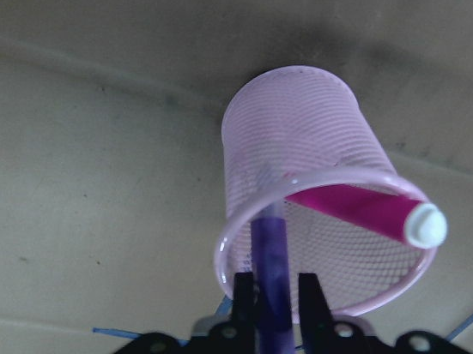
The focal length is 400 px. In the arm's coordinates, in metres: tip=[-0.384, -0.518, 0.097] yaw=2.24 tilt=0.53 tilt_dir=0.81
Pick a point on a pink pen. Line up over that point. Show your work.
Pink pen: pixel (358, 209)
Where the gripper would land: (279, 292)
Offset right in the image: about 0.033 m
Offset up in the image: about 0.030 m
Image right, in the arm's axes = (cos(yaw), sin(yaw)) = (cos(2.24), sin(2.24)) = (-0.620, 0.784)
Image up, in the arm's axes = (-sin(yaw), cos(yaw)) = (-0.784, -0.620)
Move = offset right * image right + offset up * image up = 0.033 * (-0.620, 0.784) + 0.030 * (-0.784, -0.620) = (-0.044, 0.007) m
Goal = tip + move = (-0.384, -0.518) + (-0.044, 0.007) = (-0.428, -0.511) m
Length of the move = sqrt((-0.044)^2 + 0.007^2) = 0.045 m
Lined up to begin with (within 0.02 m)? 0.045 >= 0.02, so no
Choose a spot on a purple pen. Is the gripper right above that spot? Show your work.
Purple pen: pixel (272, 255)
Where the gripper would land: (279, 292)
Offset right in the image: about -0.003 m
Offset up in the image: about 0.019 m
Image right, in the arm's axes = (cos(yaw), sin(yaw)) = (cos(2.24), sin(2.24)) = (-0.620, 0.784)
Image up, in the arm's axes = (-sin(yaw), cos(yaw)) = (-0.784, -0.620)
Move = offset right * image right + offset up * image up = -0.003 * (-0.620, 0.784) + 0.019 * (-0.784, -0.620) = (-0.013, -0.014) m
Goal = tip + move = (-0.384, -0.518) + (-0.013, -0.014) = (-0.397, -0.532) m
Length of the move = sqrt((-0.013)^2 + (-0.014)^2) = 0.019 m
Lined up (within 0.02 m)? 0.019 < 0.02, so yes
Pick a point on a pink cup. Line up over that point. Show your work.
Pink cup: pixel (298, 123)
Where the gripper would land: (279, 292)
Offset right in the image: about 0.013 m
Offset up in the image: about 0.051 m
Image right, in the arm's axes = (cos(yaw), sin(yaw)) = (cos(2.24), sin(2.24)) = (-0.620, 0.784)
Image up, in the arm's axes = (-sin(yaw), cos(yaw)) = (-0.784, -0.620)
Move = offset right * image right + offset up * image up = 0.013 * (-0.620, 0.784) + 0.051 * (-0.784, -0.620) = (-0.048, -0.021) m
Goal = tip + move = (-0.384, -0.518) + (-0.048, -0.021) = (-0.432, -0.539) m
Length of the move = sqrt((-0.048)^2 + (-0.021)^2) = 0.052 m
Lined up to begin with (within 0.02 m)? 0.052 >= 0.02, so no
